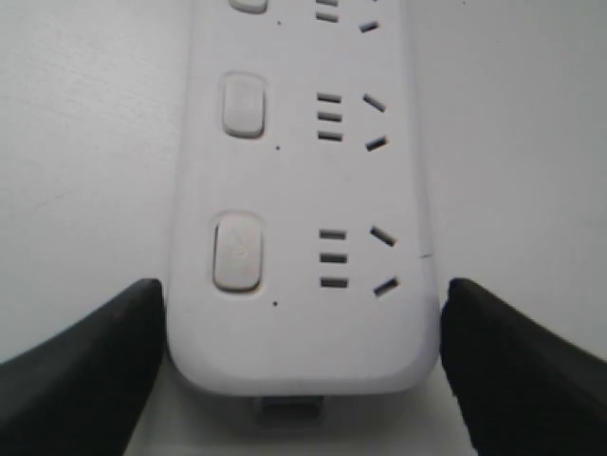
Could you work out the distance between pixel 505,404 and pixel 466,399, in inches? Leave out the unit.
0.7
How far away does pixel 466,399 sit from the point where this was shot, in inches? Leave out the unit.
3.5
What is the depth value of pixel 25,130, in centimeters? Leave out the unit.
14.3
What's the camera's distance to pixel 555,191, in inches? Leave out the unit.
7.4
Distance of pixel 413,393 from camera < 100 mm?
no
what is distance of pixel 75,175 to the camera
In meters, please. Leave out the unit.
0.142
